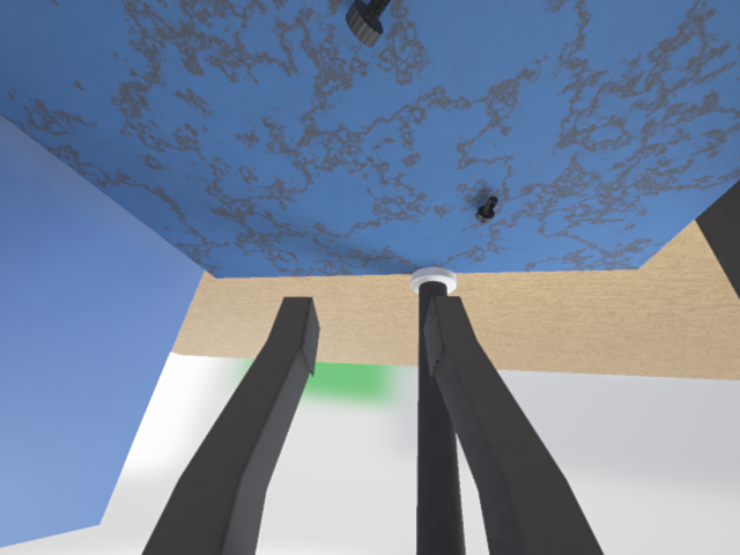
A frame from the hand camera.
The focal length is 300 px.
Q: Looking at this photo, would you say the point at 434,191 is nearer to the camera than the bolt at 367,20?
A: no
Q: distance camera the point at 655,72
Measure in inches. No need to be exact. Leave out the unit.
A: 10
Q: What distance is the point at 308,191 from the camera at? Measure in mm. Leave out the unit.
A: 415
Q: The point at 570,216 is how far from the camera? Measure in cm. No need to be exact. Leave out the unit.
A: 41
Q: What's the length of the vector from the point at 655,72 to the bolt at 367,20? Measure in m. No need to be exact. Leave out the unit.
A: 0.25
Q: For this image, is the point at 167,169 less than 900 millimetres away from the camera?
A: yes
